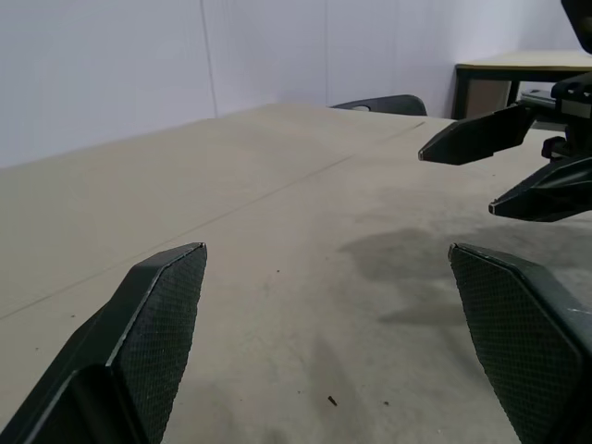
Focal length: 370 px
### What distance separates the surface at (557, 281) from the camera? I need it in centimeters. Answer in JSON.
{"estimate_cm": 7.2}

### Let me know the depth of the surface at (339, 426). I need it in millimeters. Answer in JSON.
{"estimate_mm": 152}

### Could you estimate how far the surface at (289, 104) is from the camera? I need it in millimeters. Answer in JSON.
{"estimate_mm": 865}

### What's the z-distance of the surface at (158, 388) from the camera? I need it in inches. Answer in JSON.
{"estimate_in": 2.8}

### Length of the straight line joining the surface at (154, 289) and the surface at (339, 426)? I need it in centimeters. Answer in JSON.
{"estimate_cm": 11.8}

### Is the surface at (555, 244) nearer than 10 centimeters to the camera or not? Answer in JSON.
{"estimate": false}

